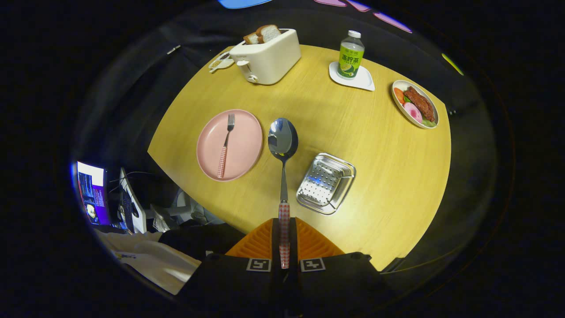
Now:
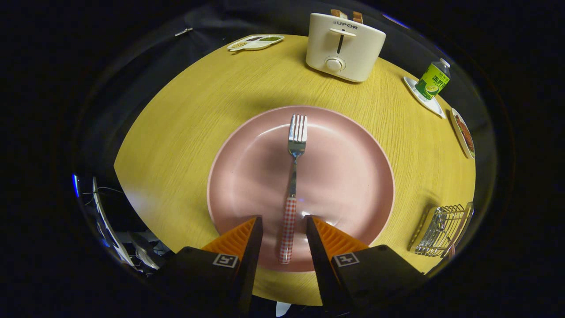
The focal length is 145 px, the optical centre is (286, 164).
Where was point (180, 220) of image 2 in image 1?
[188, 165]
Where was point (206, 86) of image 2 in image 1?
[198, 100]
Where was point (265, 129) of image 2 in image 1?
[218, 123]
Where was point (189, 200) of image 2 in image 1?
[192, 155]
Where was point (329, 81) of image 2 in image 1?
[257, 87]
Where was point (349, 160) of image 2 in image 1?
[249, 131]
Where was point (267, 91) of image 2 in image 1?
[224, 102]
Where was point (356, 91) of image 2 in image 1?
[271, 90]
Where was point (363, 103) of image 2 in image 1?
[271, 98]
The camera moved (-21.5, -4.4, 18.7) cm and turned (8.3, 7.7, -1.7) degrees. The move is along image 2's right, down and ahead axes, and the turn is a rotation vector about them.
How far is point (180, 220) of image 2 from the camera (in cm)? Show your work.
Match in image 1: (188, 165)
Lens distortion: too large to triangulate
Estimated depth ≈ 14.8 cm
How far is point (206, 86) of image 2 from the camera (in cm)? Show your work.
Match in image 1: (198, 100)
Lens distortion: too large to triangulate
Estimated depth ≈ 21.9 cm
